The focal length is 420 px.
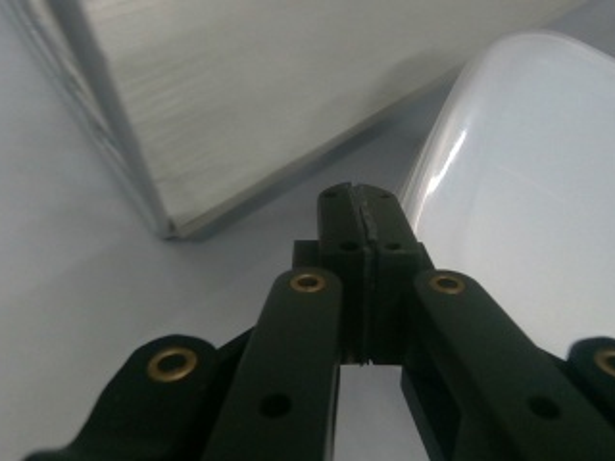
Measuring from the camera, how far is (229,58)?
0.165 meters

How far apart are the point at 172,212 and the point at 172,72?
56mm

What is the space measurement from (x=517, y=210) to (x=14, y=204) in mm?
197

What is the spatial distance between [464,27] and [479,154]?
0.061 m

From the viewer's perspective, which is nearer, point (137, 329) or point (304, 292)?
point (304, 292)

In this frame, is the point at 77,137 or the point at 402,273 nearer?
the point at 402,273

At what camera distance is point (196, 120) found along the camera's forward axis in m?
0.154

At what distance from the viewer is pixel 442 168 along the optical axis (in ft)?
0.580

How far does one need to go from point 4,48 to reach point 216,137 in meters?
0.094

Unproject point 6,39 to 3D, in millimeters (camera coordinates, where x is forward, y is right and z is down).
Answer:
(169, -118, -76)

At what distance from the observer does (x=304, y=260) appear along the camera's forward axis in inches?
3.69

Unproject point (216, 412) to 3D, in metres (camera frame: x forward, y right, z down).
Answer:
(0.062, -0.013, 0.027)

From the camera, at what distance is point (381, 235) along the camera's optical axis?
0.303 ft

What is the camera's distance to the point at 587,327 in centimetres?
16.7

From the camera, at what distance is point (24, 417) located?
125 millimetres

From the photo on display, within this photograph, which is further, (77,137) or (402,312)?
(77,137)

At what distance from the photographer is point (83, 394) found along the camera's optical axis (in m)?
0.129

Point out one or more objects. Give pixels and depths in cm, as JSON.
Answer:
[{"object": "white dish", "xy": [581, 193], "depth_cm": 19.1}]
